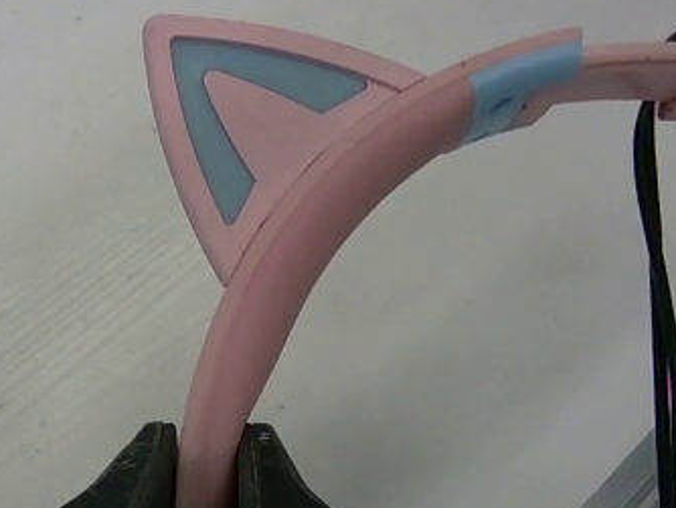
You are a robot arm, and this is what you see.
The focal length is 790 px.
In this image, the depth of the surface at (525, 347) is roughly forty centimetres.
The straight-line distance between the surface at (660, 61) and the surface at (343, 480) is twenty-four centimetres.
The surface at (88, 413) is at a depth of thirty-two centimetres.
